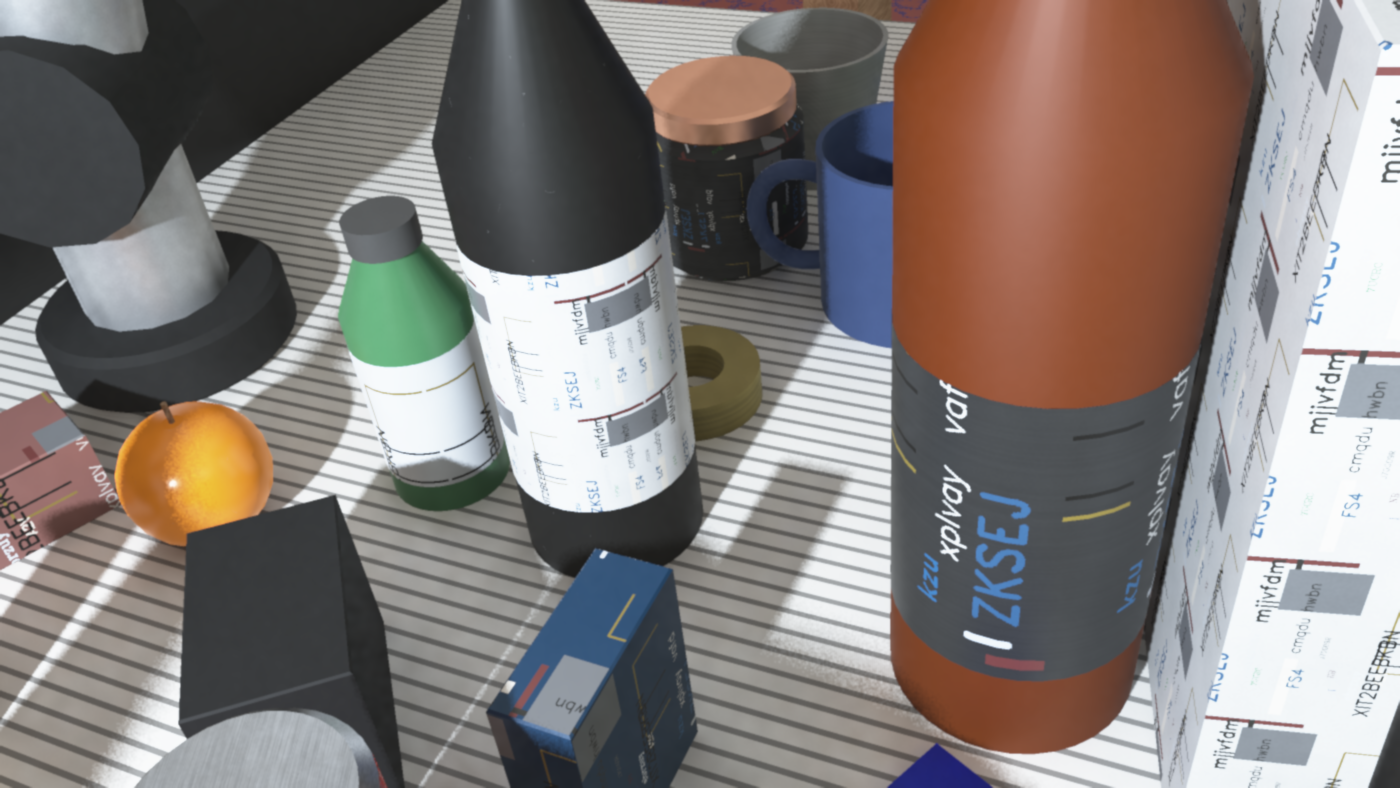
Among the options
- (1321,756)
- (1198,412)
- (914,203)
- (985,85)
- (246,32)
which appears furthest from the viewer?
(246,32)

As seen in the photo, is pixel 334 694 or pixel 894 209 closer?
pixel 894 209

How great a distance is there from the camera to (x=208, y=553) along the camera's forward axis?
437 mm

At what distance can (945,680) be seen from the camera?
1.376 ft

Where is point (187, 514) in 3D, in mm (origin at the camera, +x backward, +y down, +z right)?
(-513, 50, -212)

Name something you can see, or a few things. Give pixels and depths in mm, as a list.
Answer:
- jar (723, 160): 619 mm

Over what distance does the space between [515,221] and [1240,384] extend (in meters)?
0.222

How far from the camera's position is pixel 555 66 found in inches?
15.13

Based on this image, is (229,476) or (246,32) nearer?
(229,476)

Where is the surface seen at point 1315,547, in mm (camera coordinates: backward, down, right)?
(-301, 37, 150)

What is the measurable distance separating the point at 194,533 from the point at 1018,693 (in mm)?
293

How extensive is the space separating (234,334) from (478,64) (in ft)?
0.980

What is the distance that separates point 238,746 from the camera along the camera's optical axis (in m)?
0.310

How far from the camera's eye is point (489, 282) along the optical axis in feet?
1.393

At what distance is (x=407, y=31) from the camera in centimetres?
99.5

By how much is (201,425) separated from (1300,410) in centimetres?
42.2

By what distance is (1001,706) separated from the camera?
1.355 ft

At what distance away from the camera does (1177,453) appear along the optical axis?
0.368m
